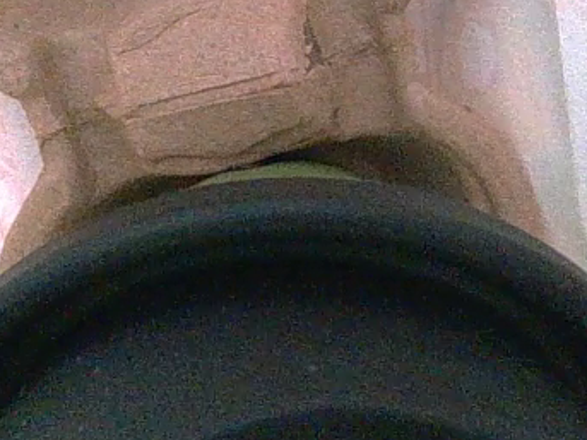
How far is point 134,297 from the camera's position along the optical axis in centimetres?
7.3

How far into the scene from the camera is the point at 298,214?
71mm

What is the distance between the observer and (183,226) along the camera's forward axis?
0.07 m

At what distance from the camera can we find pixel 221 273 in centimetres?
7.3

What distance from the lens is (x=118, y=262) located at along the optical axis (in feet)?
0.23

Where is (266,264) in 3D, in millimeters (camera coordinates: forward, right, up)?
(73, -3, -5)

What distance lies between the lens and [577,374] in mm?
77

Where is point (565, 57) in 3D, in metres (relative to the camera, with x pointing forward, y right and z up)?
(0.150, 0.061, 0.036)

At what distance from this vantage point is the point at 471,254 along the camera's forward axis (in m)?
0.07

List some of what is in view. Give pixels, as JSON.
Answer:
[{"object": "black lid", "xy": [295, 408]}, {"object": "brown cardboard cup carrier", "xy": [211, 65]}]

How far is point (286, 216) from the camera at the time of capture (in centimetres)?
7.1
